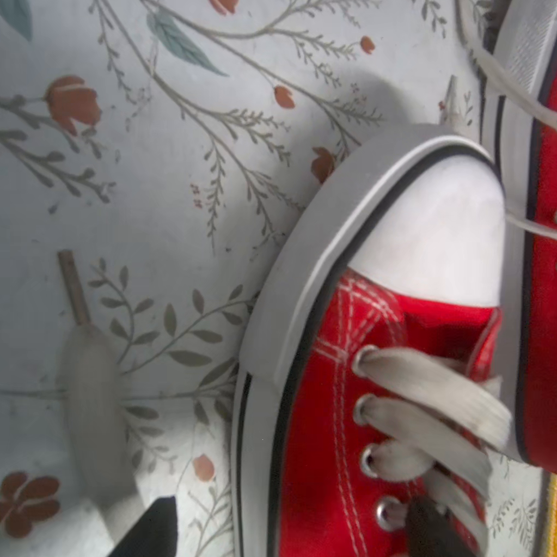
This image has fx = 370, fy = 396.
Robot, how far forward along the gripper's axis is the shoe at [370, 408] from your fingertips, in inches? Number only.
0.8
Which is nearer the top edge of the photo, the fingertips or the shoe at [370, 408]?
the shoe at [370, 408]
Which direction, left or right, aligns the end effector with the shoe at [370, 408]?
right
